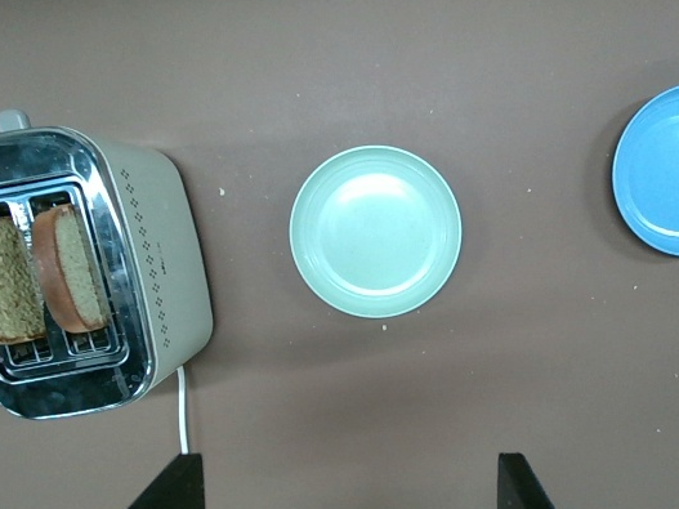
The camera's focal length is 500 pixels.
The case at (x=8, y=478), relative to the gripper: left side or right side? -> no case visible
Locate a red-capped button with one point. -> red-capped button not visible
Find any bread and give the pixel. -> (x=67, y=269)
